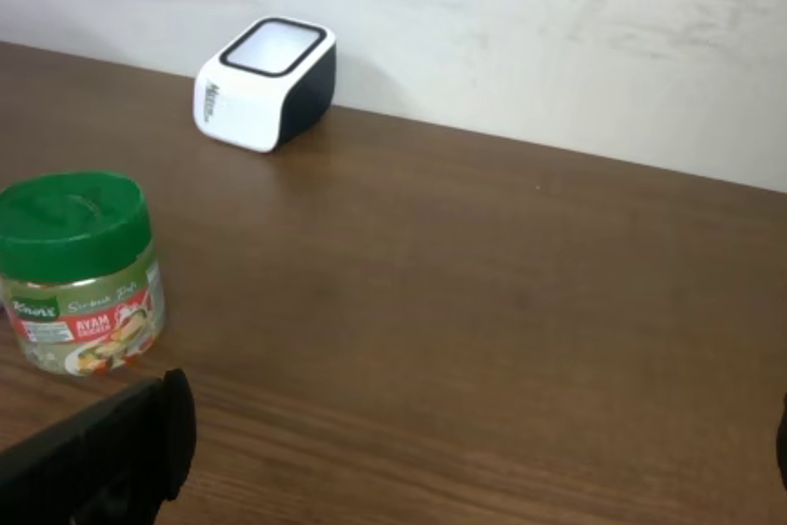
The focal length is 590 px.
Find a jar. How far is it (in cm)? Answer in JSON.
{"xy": [66, 220], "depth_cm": 26.7}
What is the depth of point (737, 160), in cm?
61.0
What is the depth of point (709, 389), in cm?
35.1
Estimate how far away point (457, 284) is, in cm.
40.3
